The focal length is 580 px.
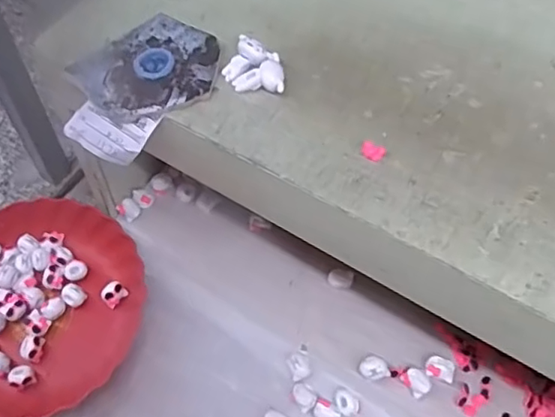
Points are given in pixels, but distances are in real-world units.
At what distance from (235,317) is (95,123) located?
29.3cm

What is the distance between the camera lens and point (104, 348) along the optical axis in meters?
0.613

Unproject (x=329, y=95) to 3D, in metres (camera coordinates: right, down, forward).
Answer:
(0.036, -0.081, 0.426)

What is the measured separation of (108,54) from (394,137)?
223 mm

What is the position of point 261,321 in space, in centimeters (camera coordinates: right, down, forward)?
(-1.9, 11.9, 62.8)

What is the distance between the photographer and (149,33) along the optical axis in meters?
0.446

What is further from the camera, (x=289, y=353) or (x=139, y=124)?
(x=289, y=353)

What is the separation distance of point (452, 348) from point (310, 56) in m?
0.336

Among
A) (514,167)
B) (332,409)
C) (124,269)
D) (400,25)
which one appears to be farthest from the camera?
(124,269)

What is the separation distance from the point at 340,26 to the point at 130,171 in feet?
1.047

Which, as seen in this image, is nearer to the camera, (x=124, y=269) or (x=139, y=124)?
(x=139, y=124)

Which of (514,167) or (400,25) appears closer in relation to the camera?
(514,167)

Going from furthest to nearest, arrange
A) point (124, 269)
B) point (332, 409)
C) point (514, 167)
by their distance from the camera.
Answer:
point (124, 269), point (332, 409), point (514, 167)

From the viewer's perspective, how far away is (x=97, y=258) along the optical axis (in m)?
0.663

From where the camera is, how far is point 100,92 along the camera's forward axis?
1.368ft

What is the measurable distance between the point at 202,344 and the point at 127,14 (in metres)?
0.341

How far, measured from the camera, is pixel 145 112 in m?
0.411

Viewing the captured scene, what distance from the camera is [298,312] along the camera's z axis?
2.069ft

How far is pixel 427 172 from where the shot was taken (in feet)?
1.295

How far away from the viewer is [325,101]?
42.2cm

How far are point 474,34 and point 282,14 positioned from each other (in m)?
0.146

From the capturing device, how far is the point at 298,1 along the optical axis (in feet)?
1.587

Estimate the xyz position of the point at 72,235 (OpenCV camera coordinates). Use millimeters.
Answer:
(-242, 32, 667)
